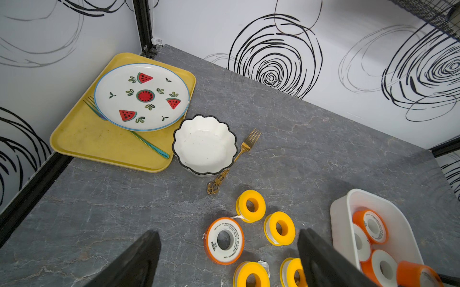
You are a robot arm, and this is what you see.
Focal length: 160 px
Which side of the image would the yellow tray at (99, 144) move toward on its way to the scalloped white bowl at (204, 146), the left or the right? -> right
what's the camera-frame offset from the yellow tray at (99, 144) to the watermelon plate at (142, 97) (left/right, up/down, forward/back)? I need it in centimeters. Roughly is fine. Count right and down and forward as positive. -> (+5, -11, +7)
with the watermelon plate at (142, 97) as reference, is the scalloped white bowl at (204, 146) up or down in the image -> down
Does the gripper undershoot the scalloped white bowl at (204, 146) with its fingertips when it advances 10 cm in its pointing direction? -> yes
